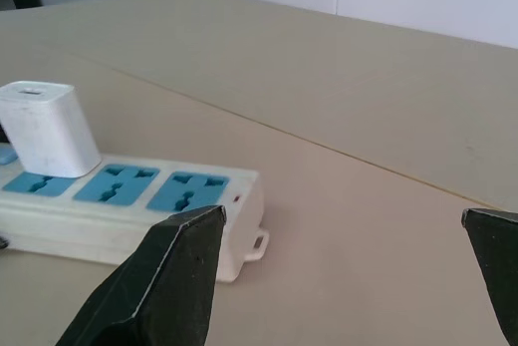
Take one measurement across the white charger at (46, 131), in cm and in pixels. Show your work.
Physical size ≈ 5.4 cm
Edges: (27, 81), (64, 176)
Apparent size = √((64 - 27)² + (176 - 81)²) = 102 px
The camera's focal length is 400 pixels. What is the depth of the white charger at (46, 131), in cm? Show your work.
Depth = focal length × physical size / apparent size = 400 × 5.4 / 102 = 21.2 cm
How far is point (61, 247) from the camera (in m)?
0.207
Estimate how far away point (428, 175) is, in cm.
29.0
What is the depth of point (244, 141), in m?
0.324
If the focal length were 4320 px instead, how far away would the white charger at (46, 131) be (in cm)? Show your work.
Depth = focal length × physical size / apparent size = 4320 × 5.4 / 102 = 228.7 cm
